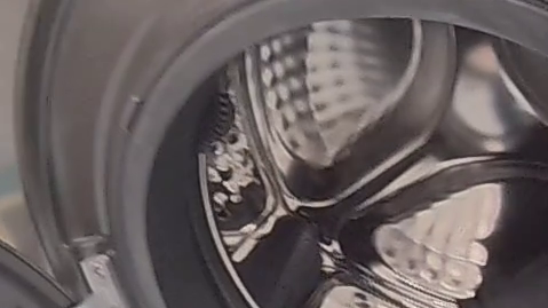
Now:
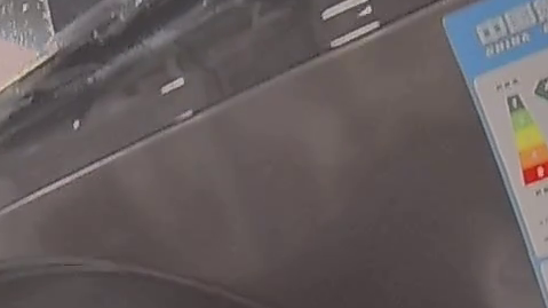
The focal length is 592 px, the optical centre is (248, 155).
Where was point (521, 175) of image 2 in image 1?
out of view
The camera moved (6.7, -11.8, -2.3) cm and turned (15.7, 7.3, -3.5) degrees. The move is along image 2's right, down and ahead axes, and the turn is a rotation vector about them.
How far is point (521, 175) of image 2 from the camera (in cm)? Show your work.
In image 1: out of view, so can't triangulate
Estimated depth ≈ 15.6 cm
